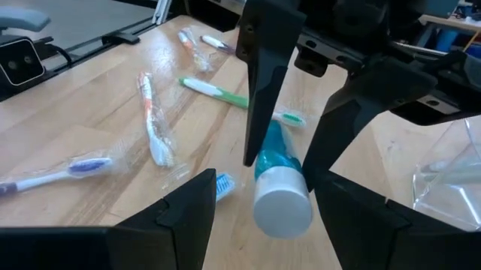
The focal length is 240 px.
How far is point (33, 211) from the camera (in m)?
0.174
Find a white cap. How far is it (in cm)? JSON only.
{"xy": [282, 209], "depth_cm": 9.1}
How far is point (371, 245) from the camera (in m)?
0.066
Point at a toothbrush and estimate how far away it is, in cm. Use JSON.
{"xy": [91, 167], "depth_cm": 19.8}
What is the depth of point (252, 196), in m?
0.211
